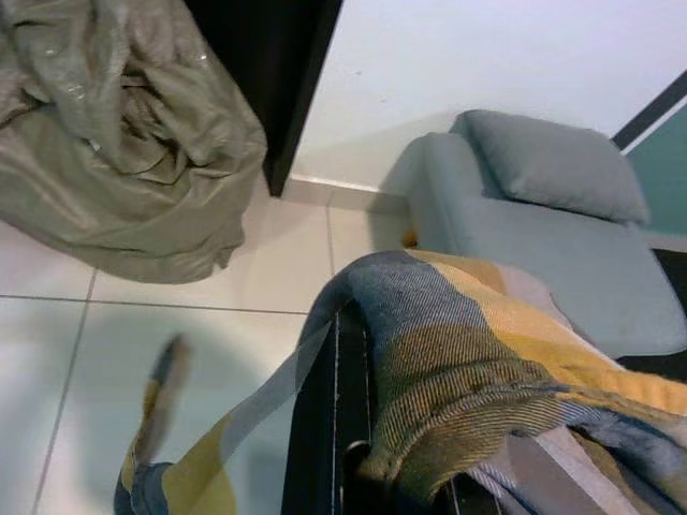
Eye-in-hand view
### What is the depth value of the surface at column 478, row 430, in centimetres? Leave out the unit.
6.4

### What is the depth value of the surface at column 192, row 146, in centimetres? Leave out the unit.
73.4

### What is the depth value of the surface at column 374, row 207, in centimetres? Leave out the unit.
125.6

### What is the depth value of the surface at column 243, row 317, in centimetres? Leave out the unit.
98.9

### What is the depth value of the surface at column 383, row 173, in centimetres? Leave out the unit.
116.0

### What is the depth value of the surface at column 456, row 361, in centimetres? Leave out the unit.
7.1

